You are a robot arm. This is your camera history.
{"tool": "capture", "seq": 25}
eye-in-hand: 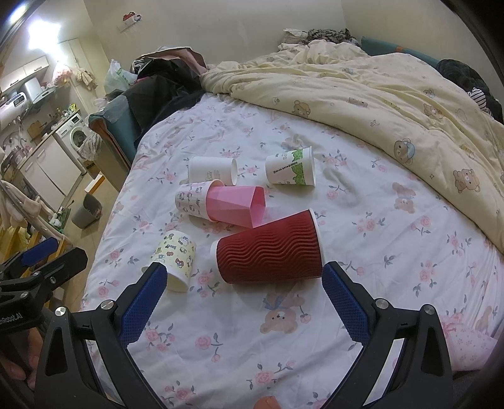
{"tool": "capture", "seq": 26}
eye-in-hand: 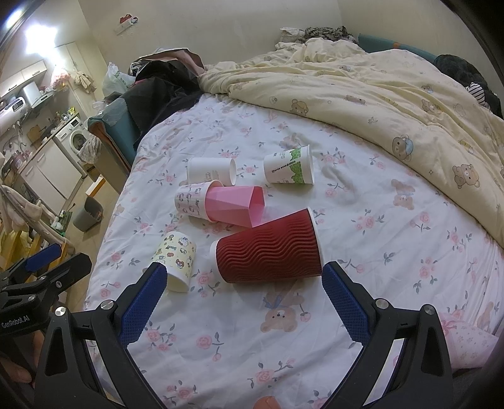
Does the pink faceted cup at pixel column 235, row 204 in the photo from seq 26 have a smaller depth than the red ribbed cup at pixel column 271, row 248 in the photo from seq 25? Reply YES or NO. NO
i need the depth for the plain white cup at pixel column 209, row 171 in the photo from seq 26 approx. 13.8 inches
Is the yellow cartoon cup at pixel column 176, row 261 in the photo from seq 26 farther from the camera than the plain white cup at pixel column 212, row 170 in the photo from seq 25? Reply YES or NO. NO
